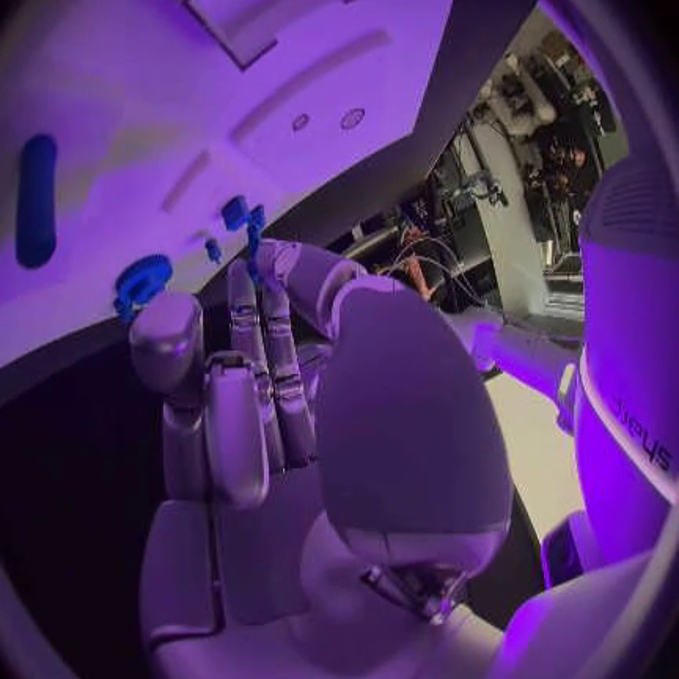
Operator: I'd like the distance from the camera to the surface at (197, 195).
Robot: 125 millimetres
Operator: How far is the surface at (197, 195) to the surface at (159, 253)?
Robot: 71 millimetres
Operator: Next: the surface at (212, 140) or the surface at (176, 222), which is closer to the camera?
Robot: the surface at (212, 140)
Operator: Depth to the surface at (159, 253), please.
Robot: 149 millimetres
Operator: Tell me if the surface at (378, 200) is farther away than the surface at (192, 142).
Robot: yes
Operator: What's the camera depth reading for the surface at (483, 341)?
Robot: 436 millimetres
